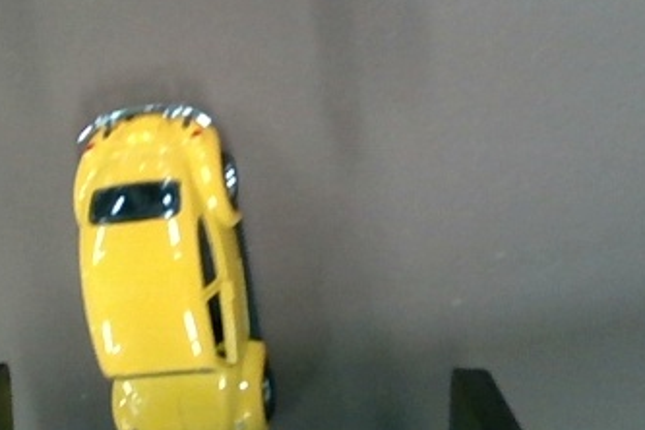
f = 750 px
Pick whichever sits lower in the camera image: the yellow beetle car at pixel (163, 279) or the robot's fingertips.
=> The robot's fingertips
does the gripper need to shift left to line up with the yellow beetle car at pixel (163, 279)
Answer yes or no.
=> Yes
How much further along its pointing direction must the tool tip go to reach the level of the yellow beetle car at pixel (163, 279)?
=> 4.6cm
